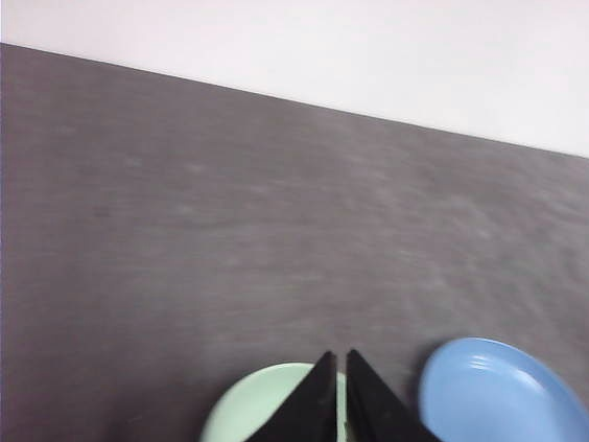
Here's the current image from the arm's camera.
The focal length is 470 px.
For the jaws to reach the plate seen at column 513, row 424, they need to travel 16.6 cm to the right, 25.1 cm down and 27.2 cm forward.
